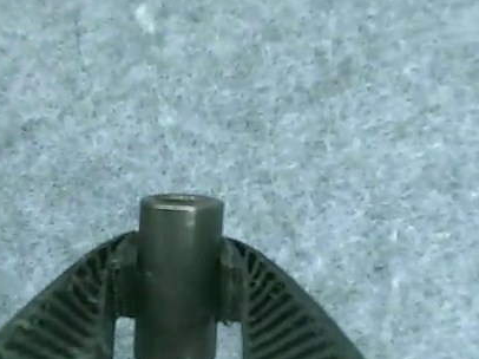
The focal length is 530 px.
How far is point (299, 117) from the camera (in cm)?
15.6
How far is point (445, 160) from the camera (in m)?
0.151
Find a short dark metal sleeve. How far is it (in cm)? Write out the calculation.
Pixel: (178, 224)
Endpoints: (139, 281), (218, 285)
Size in pixels = √((218 - 139)² + (285 - 281)²) = 79 px
Real size ≈ 1.7 cm
Distance from the camera = focal length · real size / size in pixels = 530 · 1.7 / 79 = 11.4 cm
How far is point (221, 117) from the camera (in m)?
0.158
